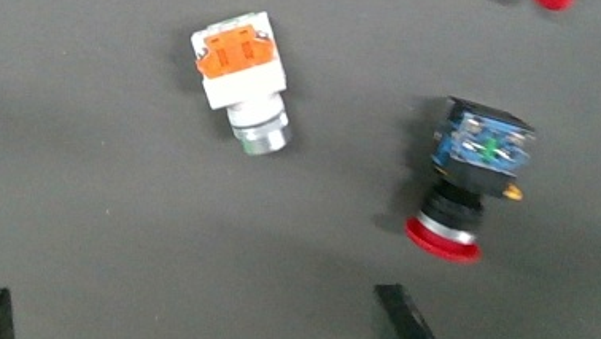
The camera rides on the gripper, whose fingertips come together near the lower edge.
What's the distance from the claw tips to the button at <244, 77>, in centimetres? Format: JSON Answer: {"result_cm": 13.7}
